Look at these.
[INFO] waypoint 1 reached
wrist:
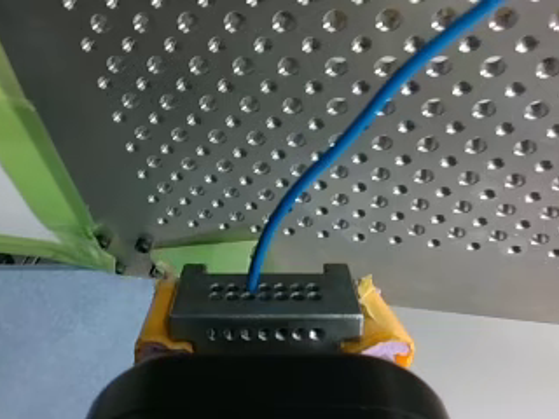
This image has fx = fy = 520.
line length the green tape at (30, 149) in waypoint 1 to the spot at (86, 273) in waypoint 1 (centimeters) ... 12.7
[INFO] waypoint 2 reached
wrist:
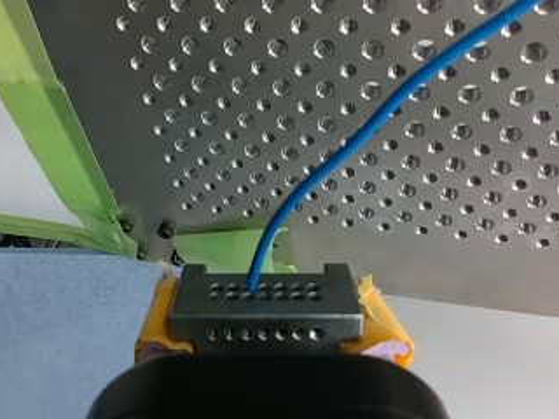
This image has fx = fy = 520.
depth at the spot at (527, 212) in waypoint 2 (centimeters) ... 27.3
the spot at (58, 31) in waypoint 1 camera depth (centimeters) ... 23.8
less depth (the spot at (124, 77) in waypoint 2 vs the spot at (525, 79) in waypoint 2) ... spot at (525, 79) in waypoint 2
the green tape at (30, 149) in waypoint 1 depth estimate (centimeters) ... 30.3
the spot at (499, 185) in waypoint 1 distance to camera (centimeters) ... 26.0
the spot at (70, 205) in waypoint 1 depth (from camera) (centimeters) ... 33.7
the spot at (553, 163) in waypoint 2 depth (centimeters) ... 24.8
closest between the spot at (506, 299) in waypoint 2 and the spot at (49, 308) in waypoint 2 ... spot at (506, 299) in waypoint 2
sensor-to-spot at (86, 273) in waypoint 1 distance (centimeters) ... 39.8
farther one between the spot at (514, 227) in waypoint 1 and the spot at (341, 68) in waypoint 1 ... spot at (514, 227) in waypoint 1
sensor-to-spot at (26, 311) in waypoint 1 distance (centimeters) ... 42.7
